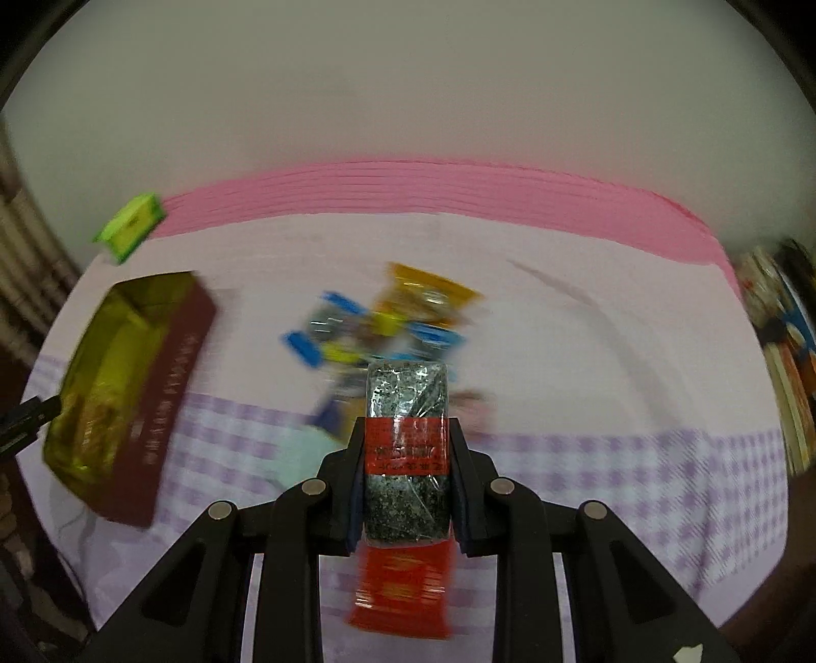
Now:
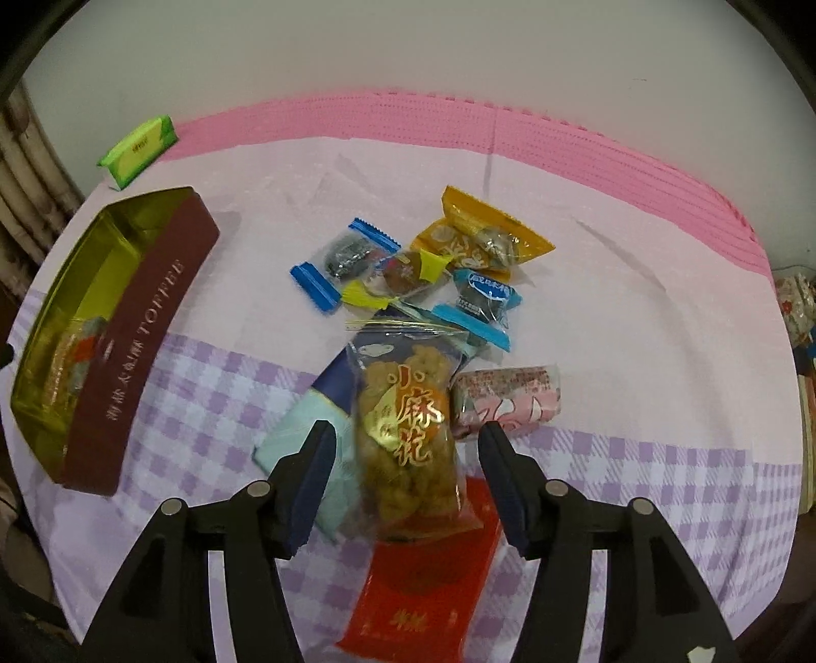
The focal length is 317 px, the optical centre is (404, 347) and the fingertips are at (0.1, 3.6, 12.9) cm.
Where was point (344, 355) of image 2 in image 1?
[330, 398]
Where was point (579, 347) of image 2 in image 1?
[515, 369]
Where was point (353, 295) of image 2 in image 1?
[332, 353]
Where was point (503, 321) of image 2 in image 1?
[448, 360]
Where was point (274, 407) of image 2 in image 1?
[283, 442]
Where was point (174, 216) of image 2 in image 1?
[180, 299]
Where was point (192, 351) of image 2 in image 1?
[211, 405]
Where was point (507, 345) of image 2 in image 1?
[454, 377]
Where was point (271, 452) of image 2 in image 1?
[286, 474]
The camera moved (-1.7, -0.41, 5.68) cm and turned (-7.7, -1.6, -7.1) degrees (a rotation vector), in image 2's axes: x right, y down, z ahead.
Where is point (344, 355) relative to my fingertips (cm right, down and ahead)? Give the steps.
In image 1: (330, 398)
Lens distortion: too large to triangulate
Estimated depth ≈ 15.5 cm
Right of the camera = (x - centre x) * depth / focal length = (344 - 404) * 15.5 / 317 = -2.9 cm
Down from the camera = (y - centre y) * depth / focal length = (355 - 347) * 15.5 / 317 = 0.4 cm
Offset = (right, down, depth) - fingertips = (-2.9, 0.4, 15.5) - (0.1, 3.6, 12.9) = (-3.0, -3.2, 2.6) cm
Between the fingers? no
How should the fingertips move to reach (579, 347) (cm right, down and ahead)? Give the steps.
In image 1: (515, 369)
Lens distortion: too large to triangulate
Estimated depth ≈ 17.1 cm
Right of the camera ≈ 10.6 cm
Down from the camera ≈ 0.0 cm
Offset = (right, down, depth) - fingertips = (10.6, 0.0, 17.1) - (0.1, 3.6, 12.9) = (10.5, -3.6, 4.2) cm
Between the fingers? no
